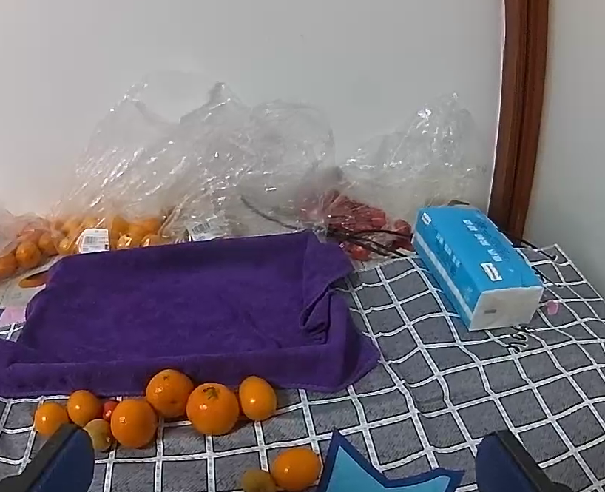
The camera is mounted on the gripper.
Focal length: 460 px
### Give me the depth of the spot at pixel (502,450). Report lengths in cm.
9.3

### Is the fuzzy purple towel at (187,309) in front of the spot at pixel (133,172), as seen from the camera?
yes

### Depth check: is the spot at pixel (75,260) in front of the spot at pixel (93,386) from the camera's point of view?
no

